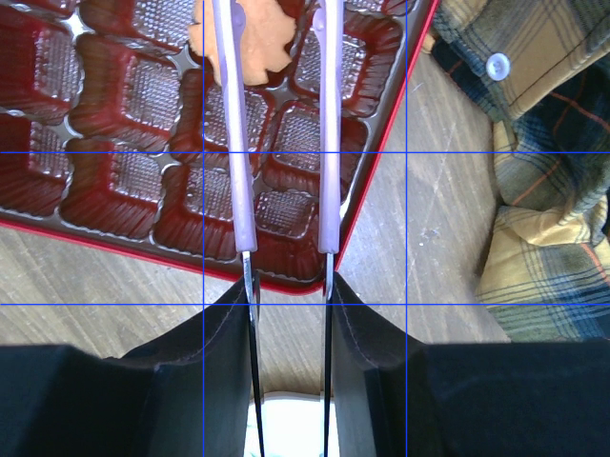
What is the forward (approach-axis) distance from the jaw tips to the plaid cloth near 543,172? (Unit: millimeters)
approximately 82 millimetres
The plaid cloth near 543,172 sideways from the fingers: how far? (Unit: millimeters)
right 143 millimetres
